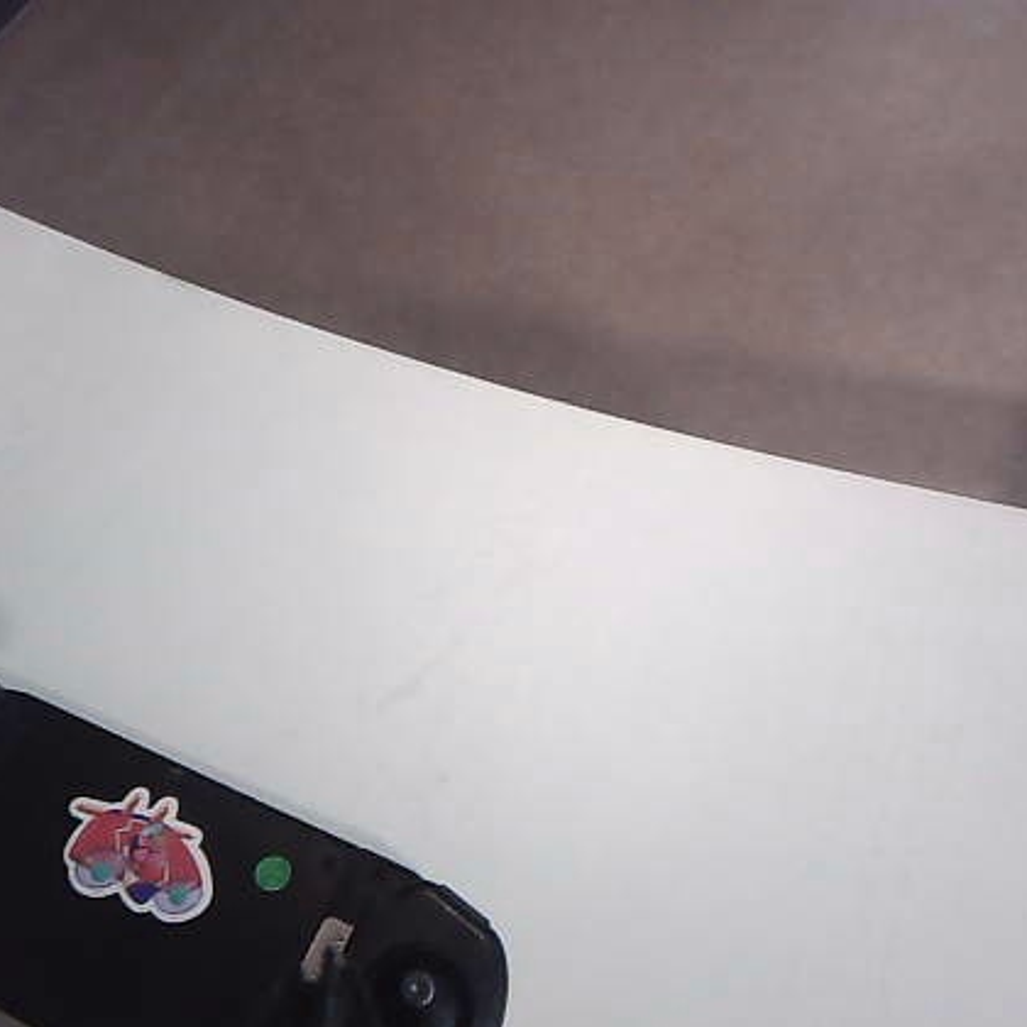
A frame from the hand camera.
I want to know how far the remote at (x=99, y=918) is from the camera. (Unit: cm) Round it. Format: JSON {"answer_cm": 30}
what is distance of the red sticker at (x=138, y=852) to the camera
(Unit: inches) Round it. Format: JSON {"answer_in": 12}
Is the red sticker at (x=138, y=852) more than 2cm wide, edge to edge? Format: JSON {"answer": true}
